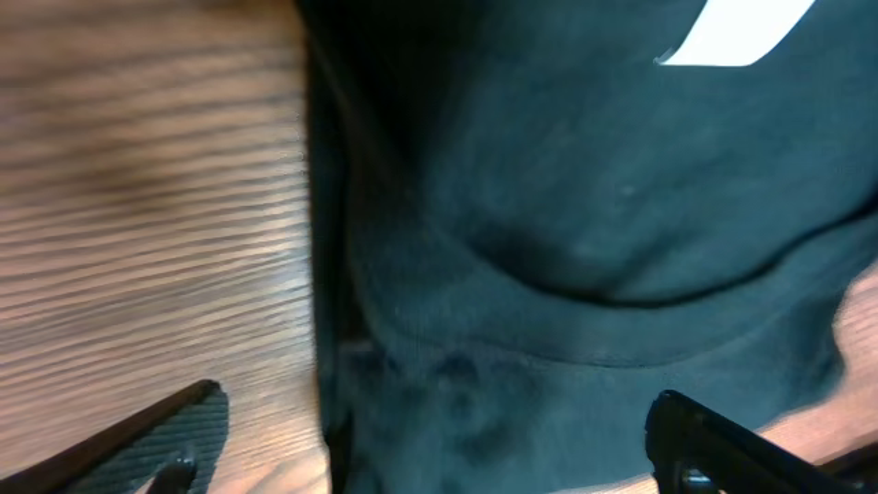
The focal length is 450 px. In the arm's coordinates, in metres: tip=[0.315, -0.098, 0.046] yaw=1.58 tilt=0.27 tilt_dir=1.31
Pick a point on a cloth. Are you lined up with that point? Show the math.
Cloth: pixel (596, 214)
Going straight down, the gripper lands at: (394, 277)
Error right in the picture ≈ 0.070 m
Error up in the picture ≈ 0.011 m
Picture right, in the arm's axes = (cos(yaw), sin(yaw)) = (cos(1.58), sin(1.58)) = (-0.009, 1.000)
Picture up, in the arm's axes = (-sin(yaw), cos(yaw)) = (-1.000, -0.009)
Move = error right · picture right + error up · picture up = 0.070 · (-0.009, 1.000) + 0.011 · (-1.000, -0.009) = (-0.012, 0.070) m
Goal = tip + move = (0.315, -0.098) + (-0.012, 0.070) = (0.303, -0.028) m
Length of the move = √((-0.012)² + 0.070²) = 0.071 m
Lined up (within 0.02 m)? 0.071 ≥ 0.02, so no
